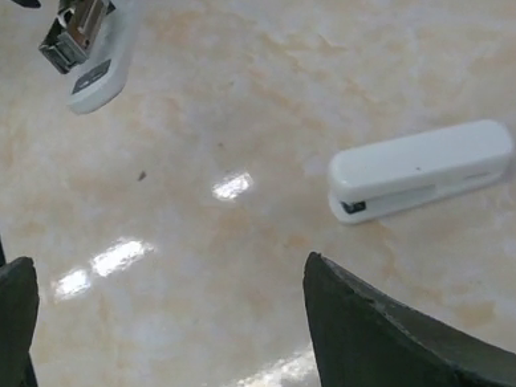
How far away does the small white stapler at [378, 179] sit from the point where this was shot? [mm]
In camera coordinates, the small white stapler at [378, 179] has a depth of 290 mm.
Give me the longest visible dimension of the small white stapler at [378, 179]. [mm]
The length of the small white stapler at [378, 179] is about 103 mm.
